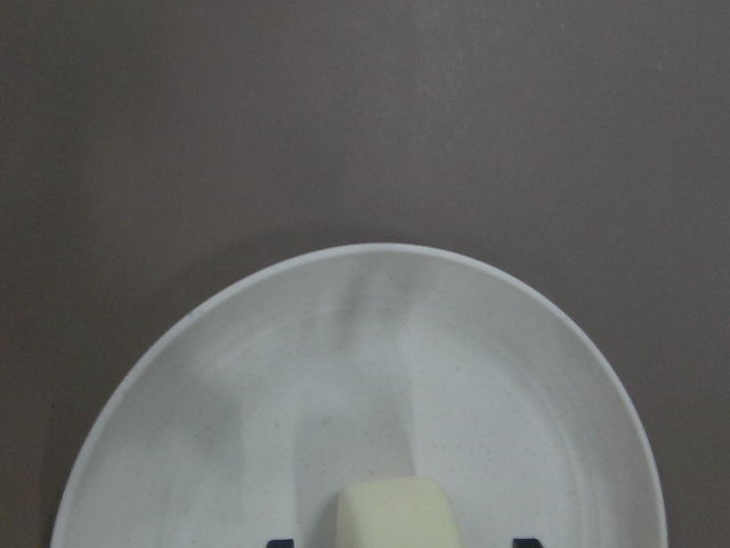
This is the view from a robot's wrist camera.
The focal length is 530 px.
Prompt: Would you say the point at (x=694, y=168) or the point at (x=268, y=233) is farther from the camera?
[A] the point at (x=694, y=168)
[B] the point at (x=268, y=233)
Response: A

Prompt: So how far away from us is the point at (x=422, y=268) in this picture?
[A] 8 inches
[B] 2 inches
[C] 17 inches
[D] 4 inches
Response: A

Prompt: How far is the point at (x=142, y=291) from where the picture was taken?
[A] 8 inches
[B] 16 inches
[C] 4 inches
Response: A

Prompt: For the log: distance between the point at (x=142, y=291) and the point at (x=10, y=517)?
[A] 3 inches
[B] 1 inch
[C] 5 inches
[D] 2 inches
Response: A

